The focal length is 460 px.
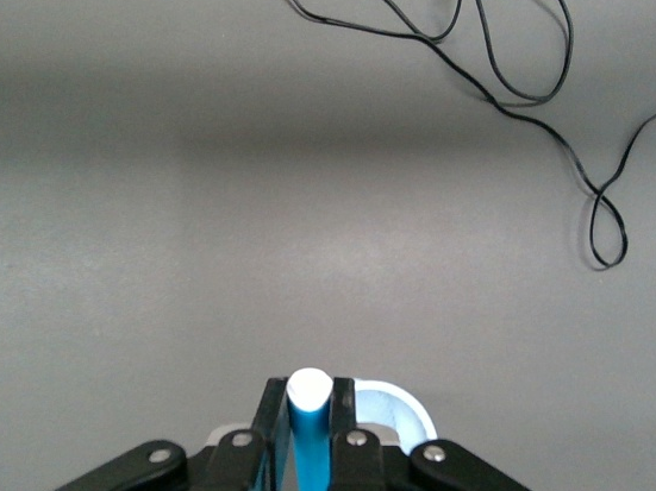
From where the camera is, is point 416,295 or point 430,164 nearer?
point 416,295

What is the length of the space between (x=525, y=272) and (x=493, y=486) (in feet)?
1.187

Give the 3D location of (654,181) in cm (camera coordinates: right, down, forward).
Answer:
(33.1, -6.5, 46.2)

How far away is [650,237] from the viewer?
1.470 feet

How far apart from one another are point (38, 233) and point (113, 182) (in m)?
0.074

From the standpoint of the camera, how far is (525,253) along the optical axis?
0.430 metres

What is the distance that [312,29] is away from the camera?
1.500 ft

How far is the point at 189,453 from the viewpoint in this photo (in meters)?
0.361

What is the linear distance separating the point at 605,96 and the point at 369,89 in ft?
0.823

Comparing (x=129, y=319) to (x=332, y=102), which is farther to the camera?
(x=332, y=102)

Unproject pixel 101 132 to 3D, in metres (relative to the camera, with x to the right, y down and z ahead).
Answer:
(-0.202, -0.101, 0.412)

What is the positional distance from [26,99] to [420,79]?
0.367m

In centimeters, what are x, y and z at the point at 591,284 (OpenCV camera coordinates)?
(24.8, 3.7, 43.0)

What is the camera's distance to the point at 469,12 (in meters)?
0.481

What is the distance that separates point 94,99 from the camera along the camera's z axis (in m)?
0.418

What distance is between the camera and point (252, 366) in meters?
0.381

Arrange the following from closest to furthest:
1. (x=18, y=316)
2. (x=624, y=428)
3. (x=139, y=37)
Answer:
1. (x=18, y=316)
2. (x=624, y=428)
3. (x=139, y=37)

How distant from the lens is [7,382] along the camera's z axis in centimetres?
35.8

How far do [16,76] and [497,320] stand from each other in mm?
486

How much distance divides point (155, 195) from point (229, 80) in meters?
0.131

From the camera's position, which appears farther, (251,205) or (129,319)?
(251,205)

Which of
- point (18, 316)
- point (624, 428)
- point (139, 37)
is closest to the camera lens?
point (18, 316)

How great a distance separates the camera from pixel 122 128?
41.4 centimetres
